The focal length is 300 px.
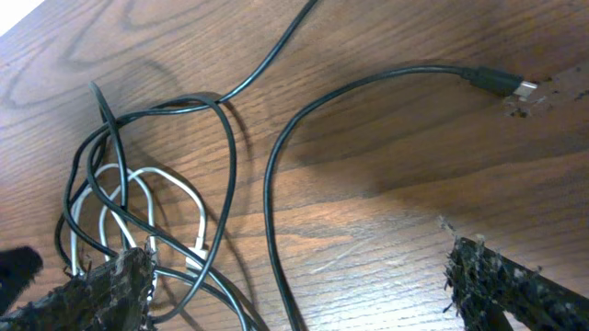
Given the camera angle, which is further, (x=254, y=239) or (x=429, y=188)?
(x=254, y=239)

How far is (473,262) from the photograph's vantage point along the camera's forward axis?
0.270 feet

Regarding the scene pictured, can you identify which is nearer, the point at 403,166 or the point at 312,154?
the point at 403,166

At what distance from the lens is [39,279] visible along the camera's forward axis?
0.279 metres

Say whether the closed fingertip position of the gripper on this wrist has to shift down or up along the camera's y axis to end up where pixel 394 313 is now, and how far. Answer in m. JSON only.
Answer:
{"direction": "down", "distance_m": 0.046}

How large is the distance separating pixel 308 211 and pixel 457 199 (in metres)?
0.083

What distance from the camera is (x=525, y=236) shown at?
14.2cm

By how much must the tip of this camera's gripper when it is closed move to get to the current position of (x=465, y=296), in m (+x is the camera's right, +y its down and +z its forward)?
(0.051, 0.004, -0.009)

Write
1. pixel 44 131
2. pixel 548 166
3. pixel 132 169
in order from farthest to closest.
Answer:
pixel 44 131 → pixel 132 169 → pixel 548 166

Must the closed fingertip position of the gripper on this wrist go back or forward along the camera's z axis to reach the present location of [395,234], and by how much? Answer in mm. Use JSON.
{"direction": "forward", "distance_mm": 70}

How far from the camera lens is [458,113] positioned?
0.161 m

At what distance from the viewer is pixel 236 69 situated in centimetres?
22.5

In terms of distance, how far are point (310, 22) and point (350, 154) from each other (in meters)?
0.098

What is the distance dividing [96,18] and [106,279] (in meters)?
0.334

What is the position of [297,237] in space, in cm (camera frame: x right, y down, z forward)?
(0.4, 4.6, 18.7)

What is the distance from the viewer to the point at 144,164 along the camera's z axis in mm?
248

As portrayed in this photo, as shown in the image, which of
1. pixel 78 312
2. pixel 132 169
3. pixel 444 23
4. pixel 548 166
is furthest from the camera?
pixel 132 169

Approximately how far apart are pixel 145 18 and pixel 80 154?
0.463 feet

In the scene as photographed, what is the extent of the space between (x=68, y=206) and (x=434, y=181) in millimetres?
300

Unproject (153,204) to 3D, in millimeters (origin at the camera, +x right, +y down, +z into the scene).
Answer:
(-111, 33, 238)

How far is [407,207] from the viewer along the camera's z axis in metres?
0.164

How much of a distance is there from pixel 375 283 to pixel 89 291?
140mm

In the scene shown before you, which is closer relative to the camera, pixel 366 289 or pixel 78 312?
pixel 78 312

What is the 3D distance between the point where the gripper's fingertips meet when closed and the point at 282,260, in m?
0.098

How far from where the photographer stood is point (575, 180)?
0.452 feet

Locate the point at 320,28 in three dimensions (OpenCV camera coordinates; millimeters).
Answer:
(20, -92, 202)

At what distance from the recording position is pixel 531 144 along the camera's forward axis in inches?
5.76
